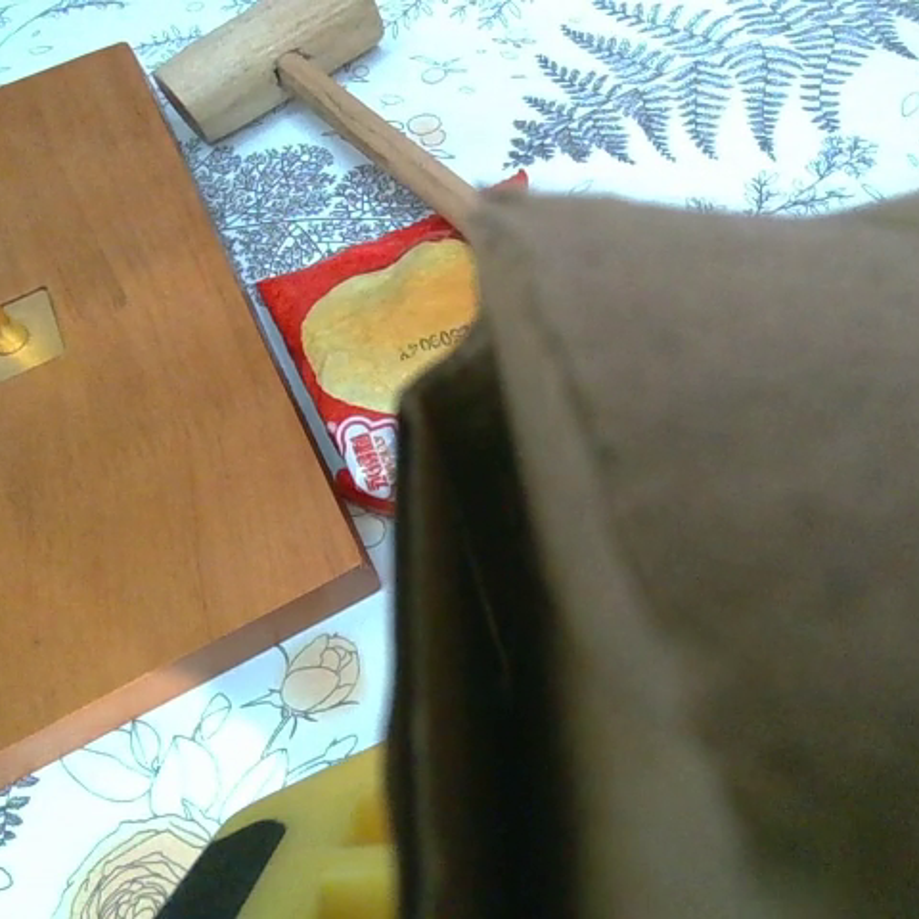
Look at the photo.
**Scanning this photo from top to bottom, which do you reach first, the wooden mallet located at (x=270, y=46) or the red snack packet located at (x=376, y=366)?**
the wooden mallet

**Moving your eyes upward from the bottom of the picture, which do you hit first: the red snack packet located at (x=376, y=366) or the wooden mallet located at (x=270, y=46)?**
the red snack packet

